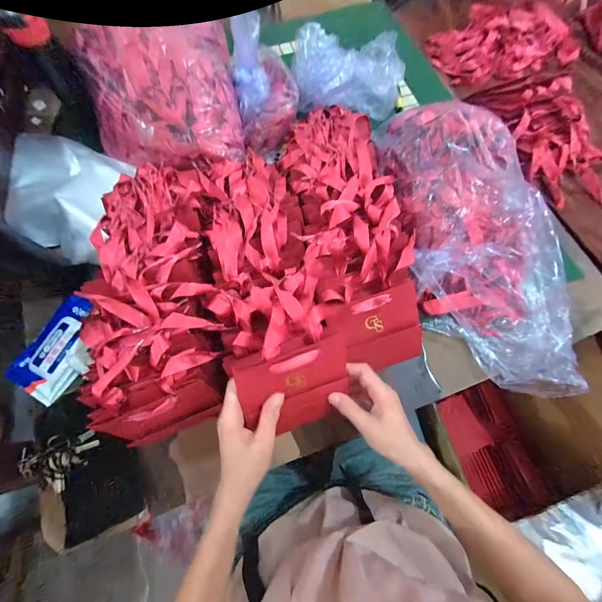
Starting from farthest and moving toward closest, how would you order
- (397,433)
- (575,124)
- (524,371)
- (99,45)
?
(575,124)
(99,45)
(524,371)
(397,433)

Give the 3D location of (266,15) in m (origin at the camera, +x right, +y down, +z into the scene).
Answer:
(-0.172, -1.430, 1.450)

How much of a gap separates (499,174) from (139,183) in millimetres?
558

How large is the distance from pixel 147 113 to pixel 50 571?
1085 mm

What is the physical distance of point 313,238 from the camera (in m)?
0.404

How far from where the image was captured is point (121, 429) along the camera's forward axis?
0.375 meters

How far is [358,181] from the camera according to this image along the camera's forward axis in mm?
450

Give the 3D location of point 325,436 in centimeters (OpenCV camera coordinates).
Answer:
(3.8, 21.4, 45.7)

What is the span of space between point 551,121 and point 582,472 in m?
0.765

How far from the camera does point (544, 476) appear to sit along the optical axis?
0.713 metres

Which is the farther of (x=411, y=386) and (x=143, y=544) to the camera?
(x=143, y=544)

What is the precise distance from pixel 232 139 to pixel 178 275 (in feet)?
0.911

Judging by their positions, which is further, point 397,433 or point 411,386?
point 411,386

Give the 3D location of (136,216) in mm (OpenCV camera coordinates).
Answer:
(-247, -127, 435)

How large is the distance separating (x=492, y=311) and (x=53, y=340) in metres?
0.706

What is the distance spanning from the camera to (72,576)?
0.748 m

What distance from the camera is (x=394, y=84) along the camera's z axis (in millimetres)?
619

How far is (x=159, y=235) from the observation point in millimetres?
434

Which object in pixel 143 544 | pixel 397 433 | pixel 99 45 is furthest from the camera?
pixel 143 544

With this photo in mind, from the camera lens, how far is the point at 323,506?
424 millimetres

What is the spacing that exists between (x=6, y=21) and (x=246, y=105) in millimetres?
413

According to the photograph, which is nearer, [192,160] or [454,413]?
[192,160]

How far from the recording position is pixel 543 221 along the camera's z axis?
405 mm
